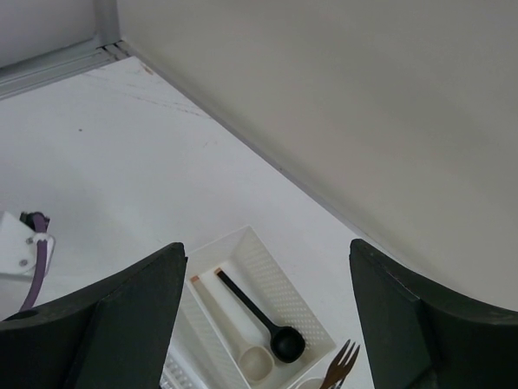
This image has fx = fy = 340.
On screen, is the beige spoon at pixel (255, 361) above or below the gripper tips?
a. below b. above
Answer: a
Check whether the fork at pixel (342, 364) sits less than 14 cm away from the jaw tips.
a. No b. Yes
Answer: a
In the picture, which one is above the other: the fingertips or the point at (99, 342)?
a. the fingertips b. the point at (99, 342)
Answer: a
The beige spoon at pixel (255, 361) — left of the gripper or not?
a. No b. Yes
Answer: b
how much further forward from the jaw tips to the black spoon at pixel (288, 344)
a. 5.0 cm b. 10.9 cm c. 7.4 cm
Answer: c
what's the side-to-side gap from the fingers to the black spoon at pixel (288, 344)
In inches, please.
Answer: right by 0.7 in
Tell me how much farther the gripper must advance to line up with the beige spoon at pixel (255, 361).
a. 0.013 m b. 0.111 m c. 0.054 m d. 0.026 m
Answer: c
